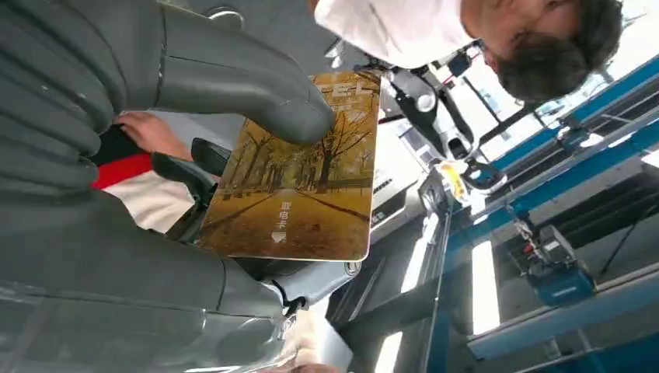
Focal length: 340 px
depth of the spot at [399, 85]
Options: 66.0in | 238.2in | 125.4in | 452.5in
66.0in
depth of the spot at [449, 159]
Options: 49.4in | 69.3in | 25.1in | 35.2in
69.3in
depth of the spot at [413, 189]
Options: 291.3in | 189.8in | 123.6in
291.3in
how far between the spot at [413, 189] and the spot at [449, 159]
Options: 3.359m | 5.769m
5.769m
